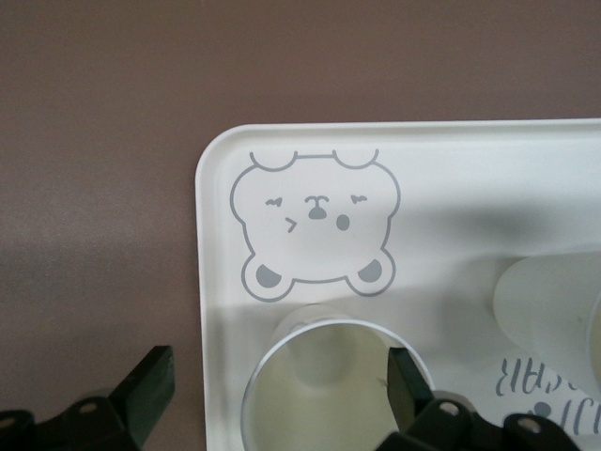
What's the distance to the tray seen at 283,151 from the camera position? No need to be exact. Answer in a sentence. The camera's distance to the tray seen at 283,151 comes out to 22 cm.
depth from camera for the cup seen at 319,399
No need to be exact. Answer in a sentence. The camera's distance to the cup seen at 319,399 comes out to 22 cm.
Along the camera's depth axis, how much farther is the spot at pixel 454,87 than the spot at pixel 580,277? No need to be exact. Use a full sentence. The depth gap between the spot at pixel 580,277 and the farther spot at pixel 454,87 is 7 cm.
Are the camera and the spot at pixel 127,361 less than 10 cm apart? No
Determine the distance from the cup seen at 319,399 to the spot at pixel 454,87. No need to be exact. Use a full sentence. The distance of the cup seen at 319,399 from the spot at pixel 454,87 is about 21 cm.
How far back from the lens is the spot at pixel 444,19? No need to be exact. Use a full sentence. The image puts the spot at pixel 444,19 at a depth of 23 cm.
